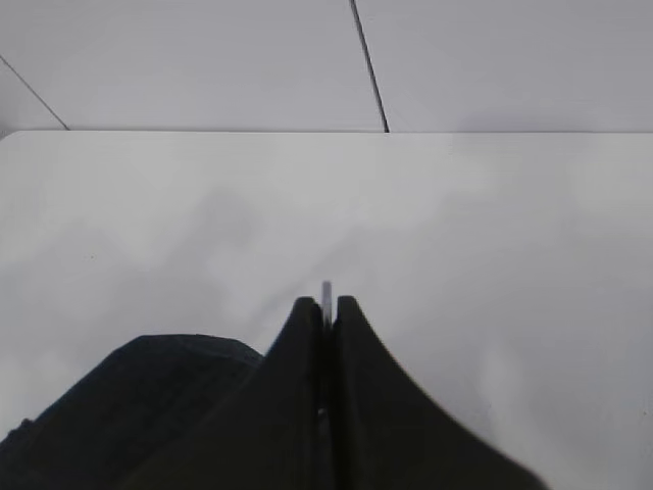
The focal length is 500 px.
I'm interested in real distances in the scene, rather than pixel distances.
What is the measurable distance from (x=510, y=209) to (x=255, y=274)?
0.21m

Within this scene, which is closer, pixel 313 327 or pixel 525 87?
pixel 313 327

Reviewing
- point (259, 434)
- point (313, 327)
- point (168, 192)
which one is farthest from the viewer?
point (168, 192)

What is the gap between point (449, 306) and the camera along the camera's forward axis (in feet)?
1.13

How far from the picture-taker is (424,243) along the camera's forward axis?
15.12 inches

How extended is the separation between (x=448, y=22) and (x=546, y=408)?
0.27 metres

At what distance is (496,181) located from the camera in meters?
0.40

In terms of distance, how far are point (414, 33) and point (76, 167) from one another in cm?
43.8

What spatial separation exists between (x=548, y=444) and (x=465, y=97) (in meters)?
0.27

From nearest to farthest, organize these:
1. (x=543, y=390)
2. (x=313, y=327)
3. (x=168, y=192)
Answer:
(x=313, y=327) < (x=543, y=390) < (x=168, y=192)

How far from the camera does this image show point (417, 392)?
8.0cm

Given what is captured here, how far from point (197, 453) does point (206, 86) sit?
0.49 meters

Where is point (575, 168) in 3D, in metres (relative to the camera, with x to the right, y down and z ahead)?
(0.187, -0.043, 0.381)

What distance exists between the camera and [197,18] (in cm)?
44.5

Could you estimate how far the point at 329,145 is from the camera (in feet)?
1.60

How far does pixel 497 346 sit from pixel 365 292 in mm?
100

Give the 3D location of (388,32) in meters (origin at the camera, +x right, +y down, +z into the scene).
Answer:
(0.046, -0.151, 0.392)

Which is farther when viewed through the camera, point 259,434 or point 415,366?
point 415,366

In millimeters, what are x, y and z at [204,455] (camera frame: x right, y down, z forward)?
(-15, 28, 63)

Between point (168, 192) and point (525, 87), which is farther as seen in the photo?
point (168, 192)

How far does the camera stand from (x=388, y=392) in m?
0.08

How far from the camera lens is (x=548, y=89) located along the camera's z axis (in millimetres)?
386

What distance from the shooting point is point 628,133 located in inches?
15.21
